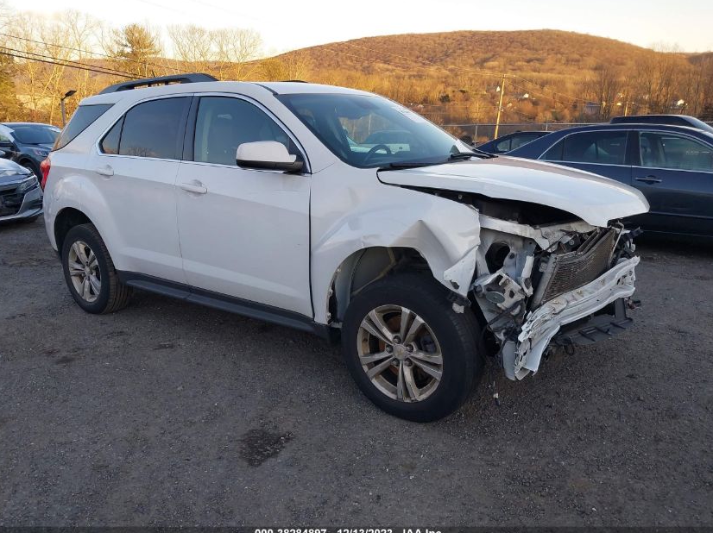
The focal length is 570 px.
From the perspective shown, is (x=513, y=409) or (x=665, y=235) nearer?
(x=513, y=409)

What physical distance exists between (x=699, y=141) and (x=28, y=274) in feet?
26.0

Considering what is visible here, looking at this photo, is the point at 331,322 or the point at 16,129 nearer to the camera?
the point at 331,322

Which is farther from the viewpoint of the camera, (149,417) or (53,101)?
(53,101)

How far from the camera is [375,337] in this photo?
333cm

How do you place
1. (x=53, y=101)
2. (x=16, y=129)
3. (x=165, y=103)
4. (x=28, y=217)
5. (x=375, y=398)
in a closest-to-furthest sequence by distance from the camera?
(x=375, y=398)
(x=165, y=103)
(x=28, y=217)
(x=16, y=129)
(x=53, y=101)

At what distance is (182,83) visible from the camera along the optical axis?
4.49 metres

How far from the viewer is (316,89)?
414cm

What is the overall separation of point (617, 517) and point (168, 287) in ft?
10.9

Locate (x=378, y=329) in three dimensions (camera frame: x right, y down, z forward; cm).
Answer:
(12, 36, 320)

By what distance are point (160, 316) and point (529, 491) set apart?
139 inches

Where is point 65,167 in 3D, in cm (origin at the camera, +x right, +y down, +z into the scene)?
(-250, -85, 488)

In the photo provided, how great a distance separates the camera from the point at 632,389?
3.62 m

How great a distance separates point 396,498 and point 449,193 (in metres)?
1.54

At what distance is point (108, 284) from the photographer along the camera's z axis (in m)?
4.82

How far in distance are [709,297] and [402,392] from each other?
3893 millimetres

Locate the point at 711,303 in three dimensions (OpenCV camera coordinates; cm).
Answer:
(330, 34, 531)

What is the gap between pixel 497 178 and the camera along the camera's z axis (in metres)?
3.05

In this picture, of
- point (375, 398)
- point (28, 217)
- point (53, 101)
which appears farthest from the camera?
point (53, 101)

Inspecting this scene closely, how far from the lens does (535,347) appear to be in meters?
2.87

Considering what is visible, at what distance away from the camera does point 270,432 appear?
10.4 ft

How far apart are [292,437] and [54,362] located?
2084mm

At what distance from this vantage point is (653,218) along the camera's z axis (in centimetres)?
690
